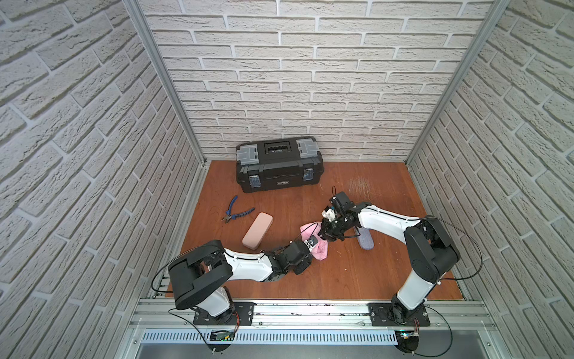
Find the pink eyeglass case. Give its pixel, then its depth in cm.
(255, 237), 91.8 cm
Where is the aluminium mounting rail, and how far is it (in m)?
(459, 315), 0.773 m
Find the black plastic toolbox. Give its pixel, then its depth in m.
(264, 164), 0.972 m
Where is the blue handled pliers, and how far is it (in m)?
(228, 216), 0.985 m
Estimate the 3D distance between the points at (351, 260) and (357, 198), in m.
0.314
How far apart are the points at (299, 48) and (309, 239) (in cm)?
71.2
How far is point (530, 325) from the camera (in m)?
0.623
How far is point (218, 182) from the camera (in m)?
1.135
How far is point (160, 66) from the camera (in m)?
0.847
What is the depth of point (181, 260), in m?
0.470
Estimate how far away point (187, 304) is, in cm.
43.8
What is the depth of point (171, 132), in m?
0.964
